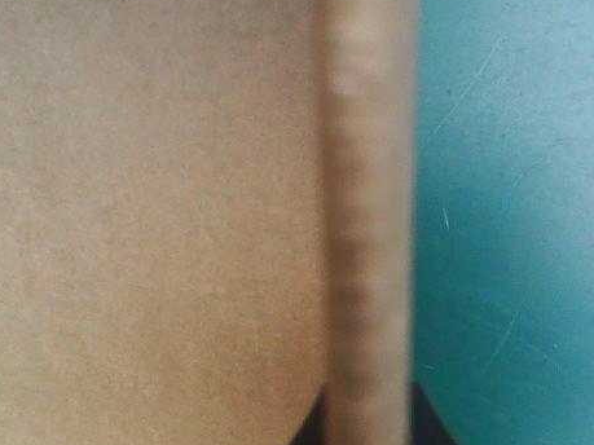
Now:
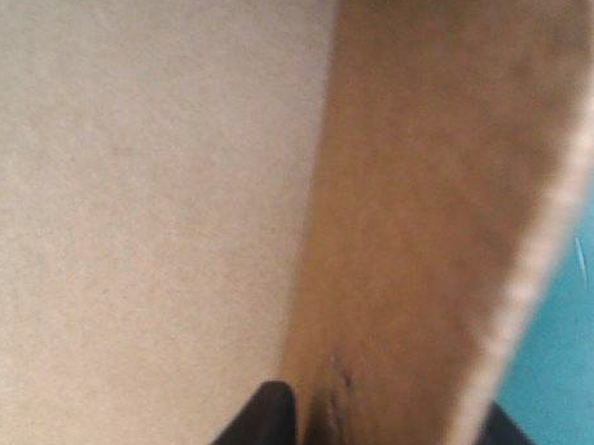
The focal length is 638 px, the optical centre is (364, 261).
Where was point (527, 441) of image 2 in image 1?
on the gripper
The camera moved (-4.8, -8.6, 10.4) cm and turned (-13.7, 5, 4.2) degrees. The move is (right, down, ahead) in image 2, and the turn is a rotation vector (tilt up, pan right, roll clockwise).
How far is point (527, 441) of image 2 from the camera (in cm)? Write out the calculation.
In image 1: it moves with the camera, so can't triangulate
Depth ≈ 9.7 cm
